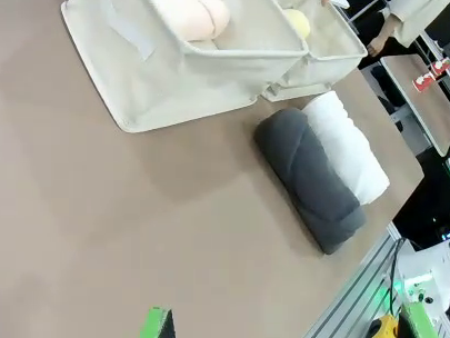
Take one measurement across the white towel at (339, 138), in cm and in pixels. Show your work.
True span ~ 20.5 cm
Opposite edges: (313, 99), (378, 196)
Span in the image = sqrt((378 - 313)**2 + (196 - 99)**2) = 117 px
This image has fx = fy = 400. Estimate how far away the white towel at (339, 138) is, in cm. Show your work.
Depth = focal length * true span / span in the image = 400 * 20.5 / 117 = 70.1 cm
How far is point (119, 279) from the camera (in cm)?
35.5
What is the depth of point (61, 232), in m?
0.331
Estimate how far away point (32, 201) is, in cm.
32.0
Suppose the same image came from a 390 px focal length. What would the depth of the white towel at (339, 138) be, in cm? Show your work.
Depth = focal length * true span / span in the image = 390 * 20.5 / 117 = 68.3 cm
